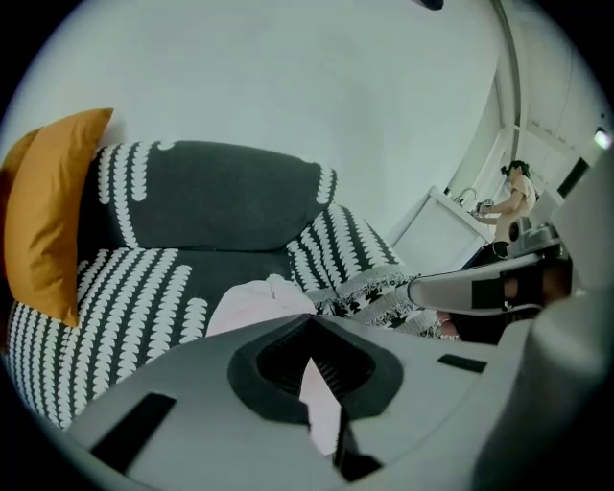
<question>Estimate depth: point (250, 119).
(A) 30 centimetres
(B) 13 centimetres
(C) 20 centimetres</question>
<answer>A</answer>
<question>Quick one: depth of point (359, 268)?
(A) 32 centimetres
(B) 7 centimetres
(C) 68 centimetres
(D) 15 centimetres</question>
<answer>A</answer>
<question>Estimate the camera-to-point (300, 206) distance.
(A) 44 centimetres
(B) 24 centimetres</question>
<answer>A</answer>
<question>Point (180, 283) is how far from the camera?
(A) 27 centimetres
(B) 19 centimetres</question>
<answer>A</answer>
